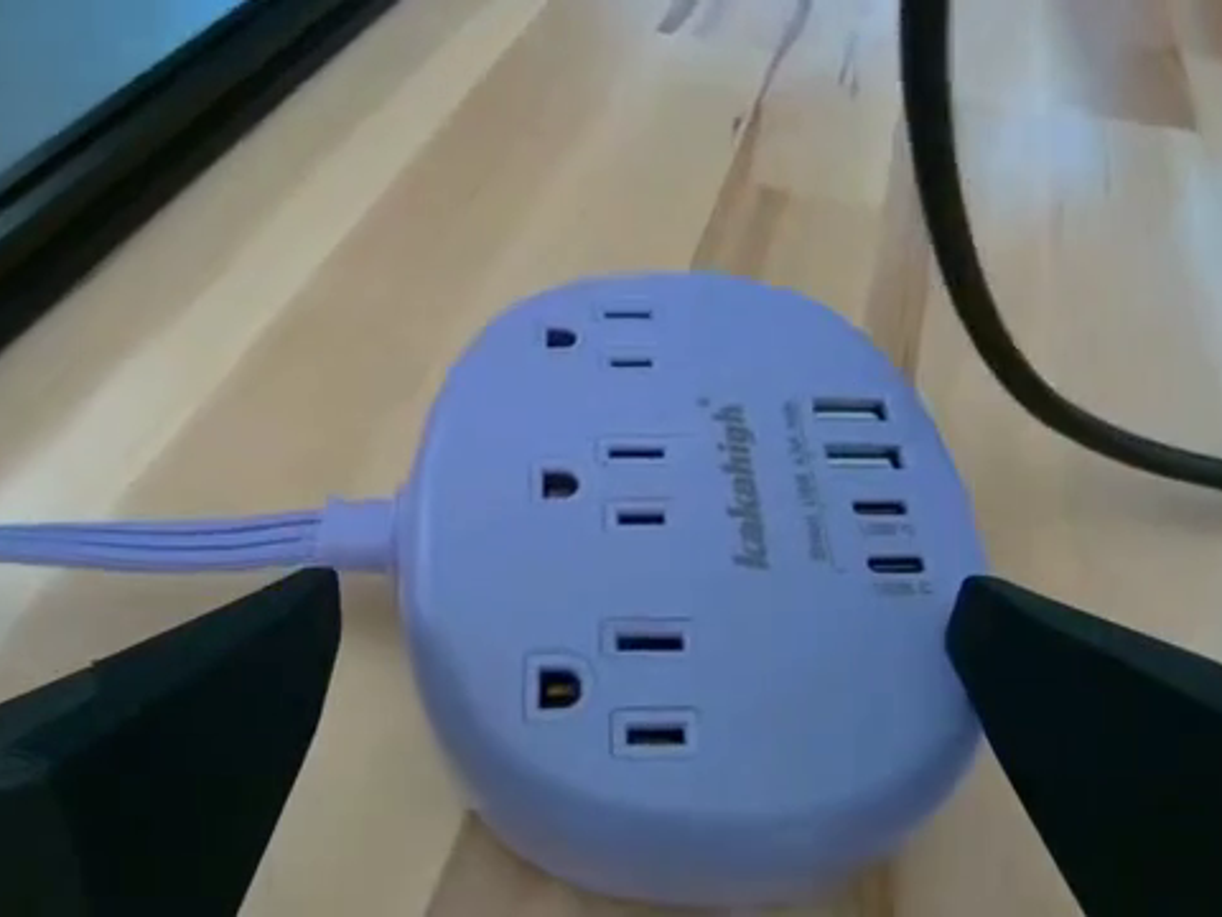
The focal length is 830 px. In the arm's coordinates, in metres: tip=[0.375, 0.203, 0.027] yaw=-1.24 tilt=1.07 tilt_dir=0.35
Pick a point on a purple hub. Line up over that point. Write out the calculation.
Purple hub: at (683, 574)
Where the gripper would land: (649, 621)
Error right in the image: about 0.006 m
Error up in the image: about 0.008 m
Image right, in the arm's axes = (cos(yaw), sin(yaw)) = (cos(-1.24), sin(-1.24)) = (0.325, -0.946)
Image up, in the arm's axes = (-sin(yaw), cos(yaw)) = (0.946, 0.325)
Move = error right * image right + error up * image up = 0.006 * (0.325, -0.946) + 0.008 * (0.946, 0.325) = (0.010, -0.003) m
New position = tip + move = (0.375, 0.203) + (0.010, -0.003) = (0.385, 0.200) m
Length of the move = sqrt(0.010^2 + (-0.003)^2) = 0.010 m
Already lined up (within 0.02 m)? 0.010 < 0.02, so yes
